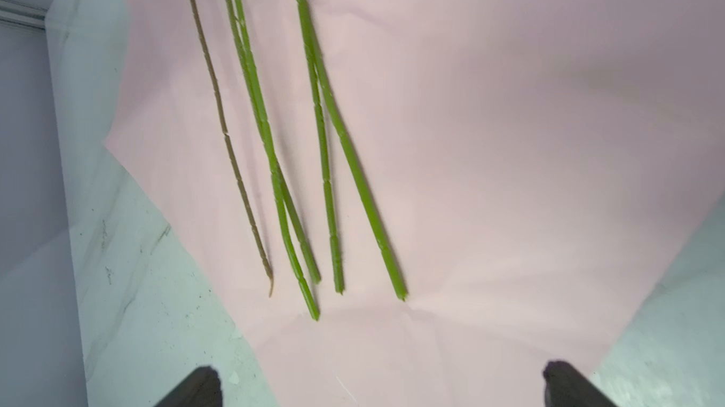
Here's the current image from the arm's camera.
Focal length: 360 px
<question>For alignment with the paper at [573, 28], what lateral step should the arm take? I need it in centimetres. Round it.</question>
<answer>9 right</answer>
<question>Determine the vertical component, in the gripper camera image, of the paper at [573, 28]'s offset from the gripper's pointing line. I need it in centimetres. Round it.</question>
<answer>7 up</answer>
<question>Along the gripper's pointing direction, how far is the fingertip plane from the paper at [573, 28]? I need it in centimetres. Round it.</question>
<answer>11</answer>
